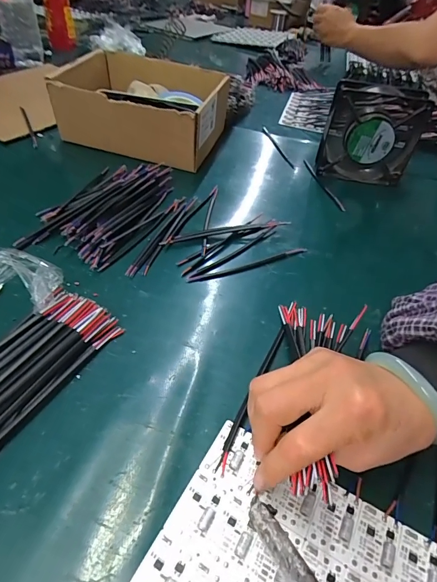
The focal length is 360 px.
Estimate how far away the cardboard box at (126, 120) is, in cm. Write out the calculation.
Edges: (45, 84), (225, 123)
Real span ≈ 28.3 cm
Span in the image = √((225 − 45)² + (123 − 84)²) = 184 px
Depth = focal length × real span / span in the image = 360 × 28.3 / 184 = 55.4 cm
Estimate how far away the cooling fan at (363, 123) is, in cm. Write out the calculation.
Edges: (325, 124), (420, 139)
Real span ≈ 13.3 cm
Span in the image = √((420 − 325)² + (139 − 124)²) = 96 px
Depth = focal length × real span / span in the image = 360 × 13.3 / 96 = 49.9 cm
